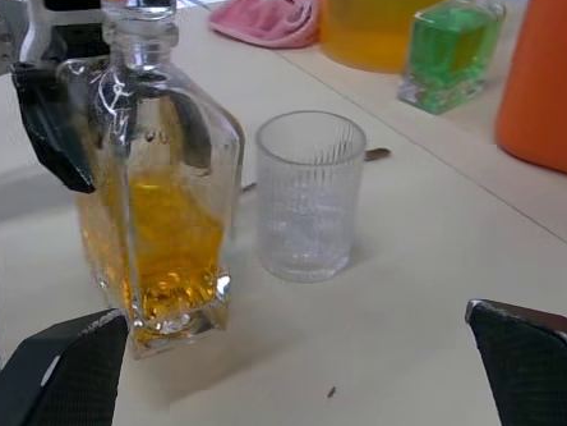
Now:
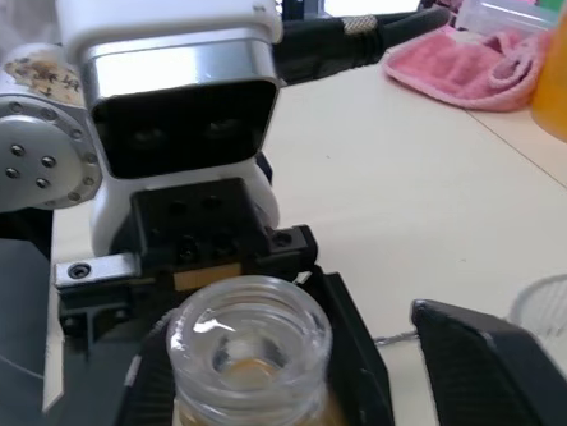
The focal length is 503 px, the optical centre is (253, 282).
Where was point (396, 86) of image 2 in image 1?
[219, 36]
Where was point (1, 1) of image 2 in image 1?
out of view
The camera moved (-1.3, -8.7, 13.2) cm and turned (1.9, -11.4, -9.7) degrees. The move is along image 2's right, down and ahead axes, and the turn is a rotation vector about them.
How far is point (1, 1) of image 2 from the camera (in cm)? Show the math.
In image 1: out of view, so can't triangulate
Estimated depth ≈ 80.4 cm
